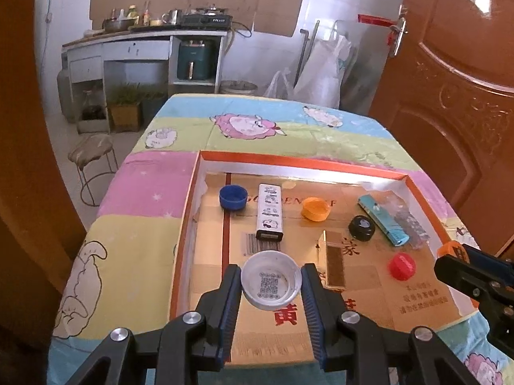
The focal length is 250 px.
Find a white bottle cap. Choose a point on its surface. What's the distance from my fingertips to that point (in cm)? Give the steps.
Where the fingertips would meet: at (272, 271), depth ≈ 13.1 cm
White bottle cap: at (271, 277), depth ≈ 12.0 cm
Forward = object depth − fingertip depth = 12.0 − 13.1 = -1.1 cm
Right of the fingertips ≈ 0.0 cm
Down from the fingertips ≈ 0.0 cm
Straight-line distance = √(forward² + right² + down²) = √((-1.1)² + 0.0² + 0.0²) = 1.1 cm
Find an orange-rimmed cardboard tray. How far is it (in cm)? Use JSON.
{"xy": [215, 237], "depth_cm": 22.4}
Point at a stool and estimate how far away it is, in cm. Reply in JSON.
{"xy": [93, 147], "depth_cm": 91.3}
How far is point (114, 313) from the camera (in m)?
0.151
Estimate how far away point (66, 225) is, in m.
0.165
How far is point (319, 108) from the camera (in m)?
0.566
